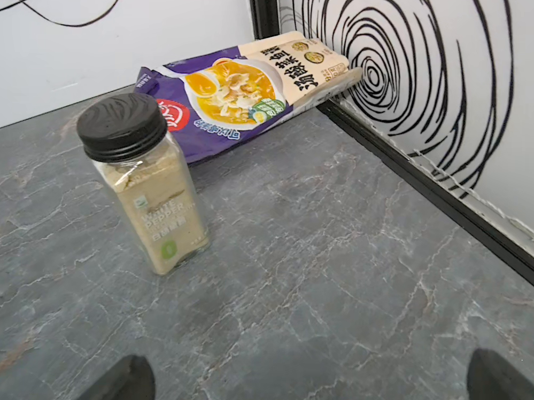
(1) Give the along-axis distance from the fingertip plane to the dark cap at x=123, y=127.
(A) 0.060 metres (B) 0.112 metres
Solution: B
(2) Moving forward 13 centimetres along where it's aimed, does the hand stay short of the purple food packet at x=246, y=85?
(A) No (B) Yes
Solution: B
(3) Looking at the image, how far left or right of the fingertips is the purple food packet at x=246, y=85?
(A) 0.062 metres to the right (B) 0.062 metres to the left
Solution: B
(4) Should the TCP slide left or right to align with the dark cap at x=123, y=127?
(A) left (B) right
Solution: A
